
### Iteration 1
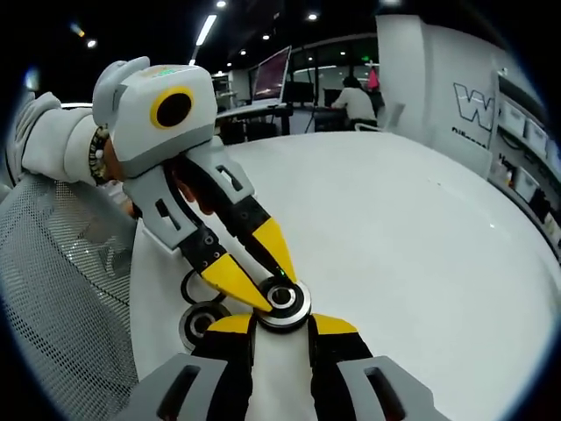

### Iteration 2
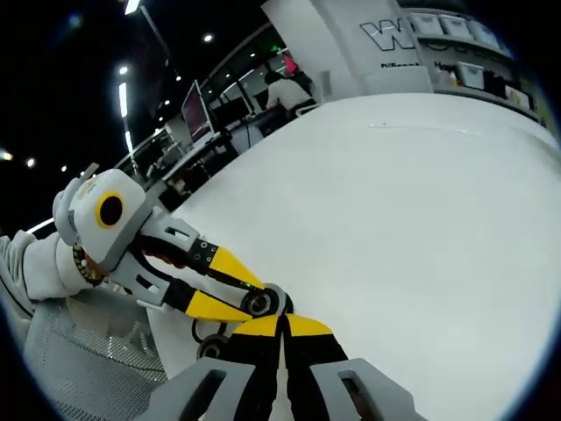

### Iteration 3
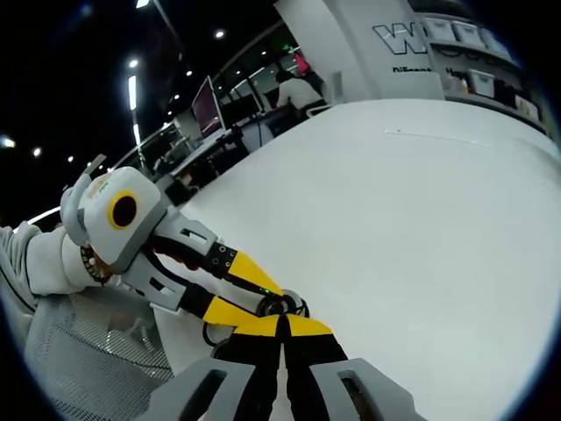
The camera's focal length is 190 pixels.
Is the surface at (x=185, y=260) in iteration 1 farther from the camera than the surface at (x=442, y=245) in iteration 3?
Yes
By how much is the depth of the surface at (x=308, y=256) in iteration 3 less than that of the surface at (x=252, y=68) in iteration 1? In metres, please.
3.514 metres
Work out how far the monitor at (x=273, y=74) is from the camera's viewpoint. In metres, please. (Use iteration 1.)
0.548 metres
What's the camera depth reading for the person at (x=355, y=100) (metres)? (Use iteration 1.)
1.578 metres
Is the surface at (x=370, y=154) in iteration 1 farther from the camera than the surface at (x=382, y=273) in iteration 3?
Yes
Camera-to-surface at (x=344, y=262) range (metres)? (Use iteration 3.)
0.166 metres
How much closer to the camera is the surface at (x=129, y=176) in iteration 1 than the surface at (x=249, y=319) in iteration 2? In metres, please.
0.035 metres
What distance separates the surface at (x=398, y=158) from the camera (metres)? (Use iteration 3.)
0.258 metres
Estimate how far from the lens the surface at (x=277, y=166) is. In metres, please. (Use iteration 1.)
0.364 metres
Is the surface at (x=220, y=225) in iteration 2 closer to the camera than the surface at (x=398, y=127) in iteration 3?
Yes
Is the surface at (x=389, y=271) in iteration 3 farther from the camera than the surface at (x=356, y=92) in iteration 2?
No
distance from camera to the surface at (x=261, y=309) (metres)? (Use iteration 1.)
0.111 metres
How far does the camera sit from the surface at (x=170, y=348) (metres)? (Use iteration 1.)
0.099 metres
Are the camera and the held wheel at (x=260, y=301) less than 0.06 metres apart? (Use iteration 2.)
No
